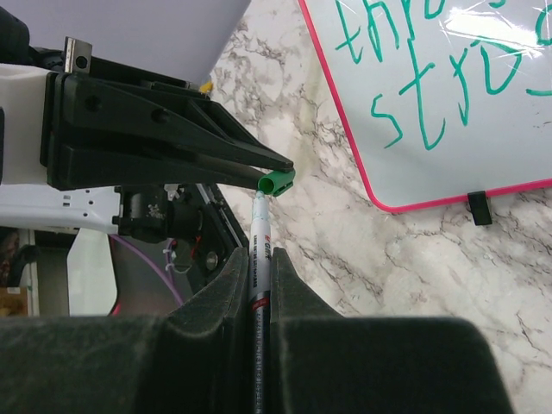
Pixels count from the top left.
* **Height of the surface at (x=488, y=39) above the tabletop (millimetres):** 91
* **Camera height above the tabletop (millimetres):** 345
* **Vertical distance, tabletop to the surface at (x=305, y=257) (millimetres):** 0
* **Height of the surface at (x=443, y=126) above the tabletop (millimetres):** 63
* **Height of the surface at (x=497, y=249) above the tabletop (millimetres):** 0
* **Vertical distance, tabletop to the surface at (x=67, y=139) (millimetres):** 299
